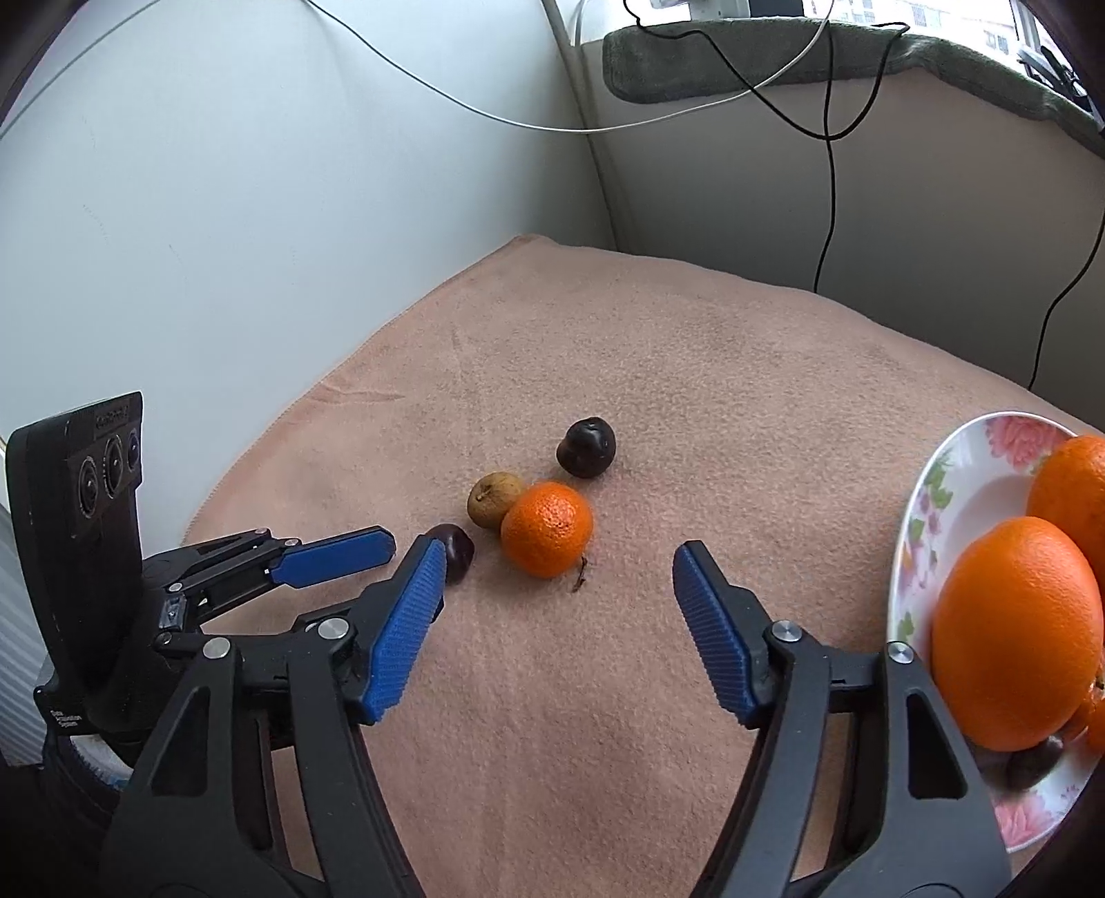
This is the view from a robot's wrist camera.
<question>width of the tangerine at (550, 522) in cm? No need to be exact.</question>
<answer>3</answer>
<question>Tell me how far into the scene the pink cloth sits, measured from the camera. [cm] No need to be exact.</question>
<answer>12</answer>
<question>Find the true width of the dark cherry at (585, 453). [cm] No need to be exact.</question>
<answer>2</answer>
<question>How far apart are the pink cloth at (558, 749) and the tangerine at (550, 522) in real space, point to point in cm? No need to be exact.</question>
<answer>8</answer>
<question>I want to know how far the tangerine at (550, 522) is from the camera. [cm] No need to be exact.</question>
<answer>15</answer>
